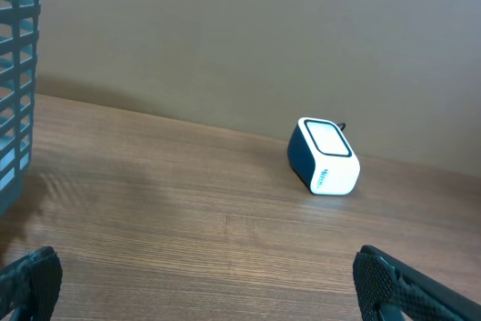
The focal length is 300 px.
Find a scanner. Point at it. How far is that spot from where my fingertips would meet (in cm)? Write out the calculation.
Where the fingertips would meet: at (206, 262), depth ≈ 9.5 cm
Scanner: at (324, 155), depth ≈ 46.8 cm
Forward = object depth - fingertip depth = 46.8 - 9.5 = 37.3 cm
Right of the fingertips ≈ 18.3 cm
Down from the fingertips ≈ -3.8 cm
Distance = sqrt(forward^2 + right^2 + down^2) = sqrt(37.3^2 + 18.3^2 + (-3.8)^2) = 41.7 cm
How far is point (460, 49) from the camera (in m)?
0.57
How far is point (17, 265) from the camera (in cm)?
7.7
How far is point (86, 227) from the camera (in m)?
0.32
